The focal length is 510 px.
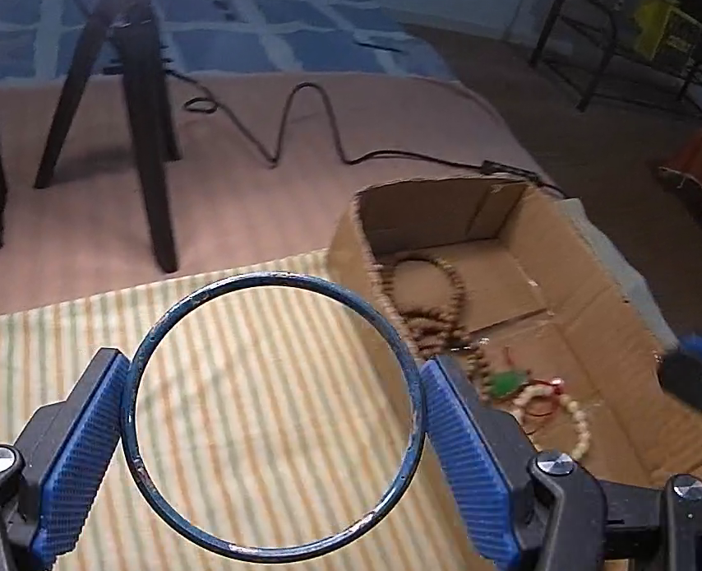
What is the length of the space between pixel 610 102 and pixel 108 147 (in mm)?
2058

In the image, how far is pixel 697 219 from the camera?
4.540 ft

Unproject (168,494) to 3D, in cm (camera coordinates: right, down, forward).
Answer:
(-8.3, 10.3, 21.7)

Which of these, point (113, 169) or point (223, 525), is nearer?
point (223, 525)

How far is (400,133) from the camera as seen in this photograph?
0.492 metres

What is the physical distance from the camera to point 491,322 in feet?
1.124

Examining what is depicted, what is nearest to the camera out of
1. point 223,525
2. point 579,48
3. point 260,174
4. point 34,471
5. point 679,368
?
point 34,471

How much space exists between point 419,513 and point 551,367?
0.149 meters

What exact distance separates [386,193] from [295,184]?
4.16 inches

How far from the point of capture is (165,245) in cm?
30.5

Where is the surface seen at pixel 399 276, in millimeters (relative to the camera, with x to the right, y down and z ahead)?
(33, -6, 345)

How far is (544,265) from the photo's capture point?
0.370 meters

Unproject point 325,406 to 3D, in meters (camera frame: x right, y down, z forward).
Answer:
(-0.013, 0.067, 0.274)

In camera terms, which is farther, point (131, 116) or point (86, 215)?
point (86, 215)

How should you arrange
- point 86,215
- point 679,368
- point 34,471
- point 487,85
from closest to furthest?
point 34,471 → point 679,368 → point 86,215 → point 487,85

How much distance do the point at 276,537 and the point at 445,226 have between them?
0.798 feet

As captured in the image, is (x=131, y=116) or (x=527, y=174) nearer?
(x=131, y=116)

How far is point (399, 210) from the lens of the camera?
33.2cm

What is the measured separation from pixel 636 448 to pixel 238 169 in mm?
370

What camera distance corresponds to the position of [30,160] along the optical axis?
1.079ft

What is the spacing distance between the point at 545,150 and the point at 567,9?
0.943 m

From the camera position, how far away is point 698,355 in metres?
0.155

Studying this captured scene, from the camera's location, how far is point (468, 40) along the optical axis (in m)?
1.783
